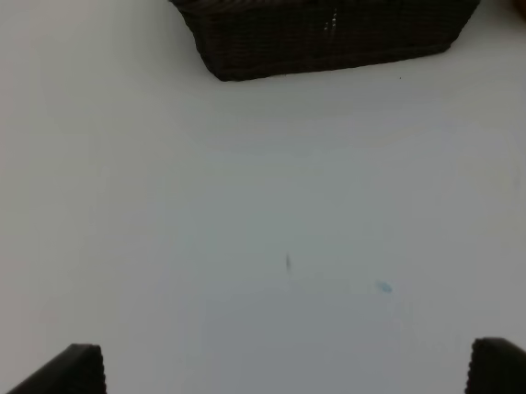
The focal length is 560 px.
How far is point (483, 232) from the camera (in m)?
0.432
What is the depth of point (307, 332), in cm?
38.2
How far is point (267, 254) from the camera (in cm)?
41.9
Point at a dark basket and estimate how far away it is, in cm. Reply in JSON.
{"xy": [330, 41], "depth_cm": 50.4}
